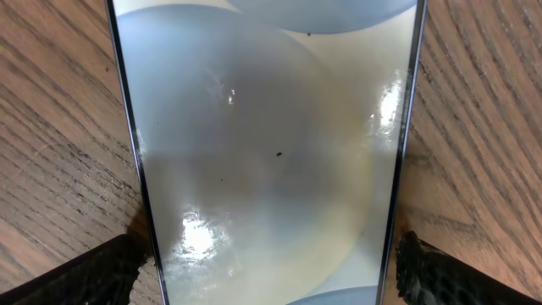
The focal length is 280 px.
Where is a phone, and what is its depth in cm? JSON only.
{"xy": [268, 83], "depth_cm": 7.9}
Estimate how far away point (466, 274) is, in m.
0.067
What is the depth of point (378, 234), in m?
0.096
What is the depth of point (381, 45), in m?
0.076
